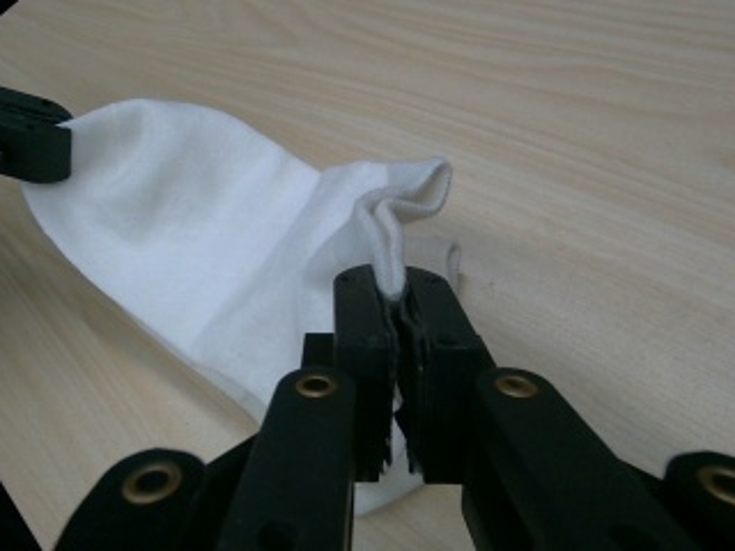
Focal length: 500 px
How far is pixel (141, 281) from the sock seen at (198, 242) in inches? Number only. -> 1.0
Give me the range from the camera to the sock seen at (198, 242). In inches, please. Number only. -> 6.9
Measure how much further back pixel (547, 189) is relative to pixel (212, 338). In inches, please. Number only. -> 1.0
i need the depth for pixel (141, 281)
In inches, please. Number only. -> 6.8
what is distance of pixel (60, 219) to the camera
In inches, please. Number only. -> 6.8
What's nearer the camera in this picture, pixel (10, 448) or pixel (446, 407)? -> pixel (446, 407)
